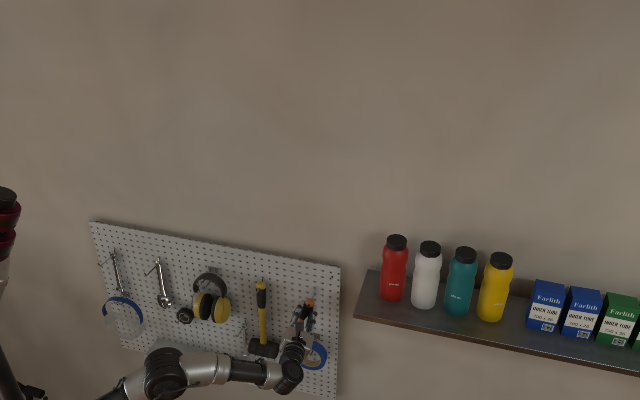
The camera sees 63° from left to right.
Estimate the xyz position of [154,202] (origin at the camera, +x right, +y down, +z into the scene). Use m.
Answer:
(-0.541, 0.008, 1.717)

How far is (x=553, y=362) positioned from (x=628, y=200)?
1.916 feet

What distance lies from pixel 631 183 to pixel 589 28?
0.393 metres

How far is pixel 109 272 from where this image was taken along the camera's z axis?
192.6 centimetres

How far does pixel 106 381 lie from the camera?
2347 mm

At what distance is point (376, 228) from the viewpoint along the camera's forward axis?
1.524 m

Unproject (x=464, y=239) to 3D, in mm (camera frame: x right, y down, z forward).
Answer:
(402, 110, 1460)

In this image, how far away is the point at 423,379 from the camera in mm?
1781

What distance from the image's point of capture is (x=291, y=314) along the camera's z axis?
5.807ft

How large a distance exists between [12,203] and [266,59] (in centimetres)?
67.6

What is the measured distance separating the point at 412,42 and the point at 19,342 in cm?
220.8

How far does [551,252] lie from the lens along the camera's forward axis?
1.405m

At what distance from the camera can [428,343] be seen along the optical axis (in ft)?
5.553

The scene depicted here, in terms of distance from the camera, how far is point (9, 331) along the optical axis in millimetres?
2363

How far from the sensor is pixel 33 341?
7.708 ft

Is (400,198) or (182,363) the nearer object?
(182,363)

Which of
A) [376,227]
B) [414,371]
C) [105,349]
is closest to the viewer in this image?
[376,227]

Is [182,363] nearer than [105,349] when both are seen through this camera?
Yes

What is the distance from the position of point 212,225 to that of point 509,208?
90.5 cm

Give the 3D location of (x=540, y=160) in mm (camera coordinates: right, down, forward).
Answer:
(540, -97, 1287)

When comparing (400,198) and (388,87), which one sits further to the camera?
(400,198)

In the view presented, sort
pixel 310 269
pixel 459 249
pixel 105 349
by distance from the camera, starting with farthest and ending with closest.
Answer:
pixel 105 349, pixel 310 269, pixel 459 249

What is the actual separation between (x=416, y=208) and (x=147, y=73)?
842 millimetres
